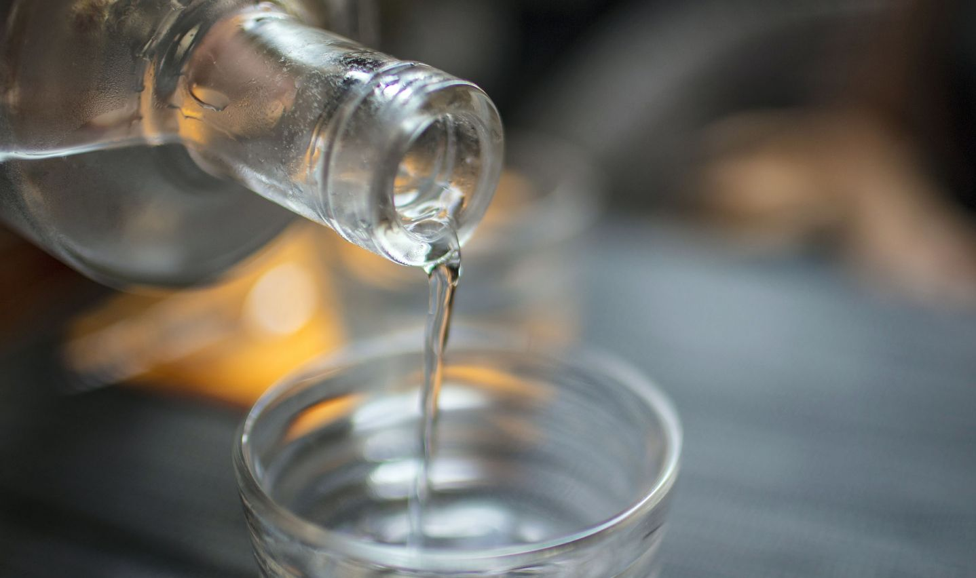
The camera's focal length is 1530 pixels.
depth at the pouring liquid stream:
0.259 meters
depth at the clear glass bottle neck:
0.215 meters
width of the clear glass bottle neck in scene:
0.026 meters
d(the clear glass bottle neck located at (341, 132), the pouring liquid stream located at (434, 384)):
0.060 meters
